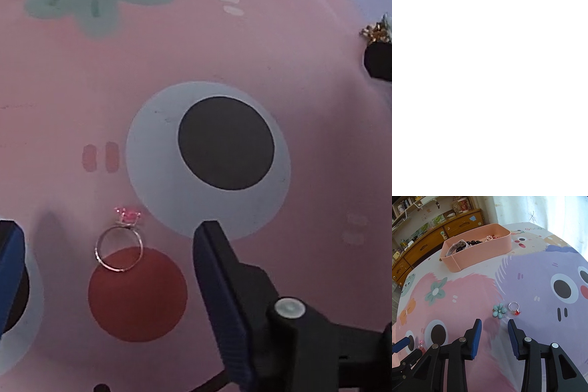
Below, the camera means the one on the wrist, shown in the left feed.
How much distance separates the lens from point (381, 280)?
168mm

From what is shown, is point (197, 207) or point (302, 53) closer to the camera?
point (197, 207)

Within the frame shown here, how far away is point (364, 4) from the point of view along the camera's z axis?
0.22 meters

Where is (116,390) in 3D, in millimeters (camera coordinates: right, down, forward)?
(-24, 69, 131)

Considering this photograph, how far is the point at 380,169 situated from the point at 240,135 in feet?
0.24

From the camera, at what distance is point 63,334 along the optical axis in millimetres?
132

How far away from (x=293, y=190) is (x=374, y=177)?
46mm

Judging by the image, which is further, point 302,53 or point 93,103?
point 302,53

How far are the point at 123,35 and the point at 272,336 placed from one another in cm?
14.6

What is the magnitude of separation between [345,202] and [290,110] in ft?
0.16

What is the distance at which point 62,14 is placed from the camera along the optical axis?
16.9 cm

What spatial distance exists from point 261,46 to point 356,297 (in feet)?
0.41

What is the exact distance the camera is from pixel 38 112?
15.3 centimetres

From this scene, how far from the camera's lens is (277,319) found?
8.1 cm

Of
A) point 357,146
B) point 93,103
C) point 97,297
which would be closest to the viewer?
point 97,297

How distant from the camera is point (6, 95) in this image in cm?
15.1

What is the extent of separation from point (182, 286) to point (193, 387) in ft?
0.12

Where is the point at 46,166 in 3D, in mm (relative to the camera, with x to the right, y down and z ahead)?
(-56, -10, 148)

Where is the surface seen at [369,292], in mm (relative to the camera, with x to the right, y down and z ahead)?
(76, 44, 165)

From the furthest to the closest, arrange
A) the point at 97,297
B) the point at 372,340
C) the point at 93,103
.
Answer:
1. the point at 93,103
2. the point at 97,297
3. the point at 372,340

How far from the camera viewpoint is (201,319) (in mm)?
146

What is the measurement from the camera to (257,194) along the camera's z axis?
165 mm

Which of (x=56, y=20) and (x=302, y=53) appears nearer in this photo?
(x=56, y=20)
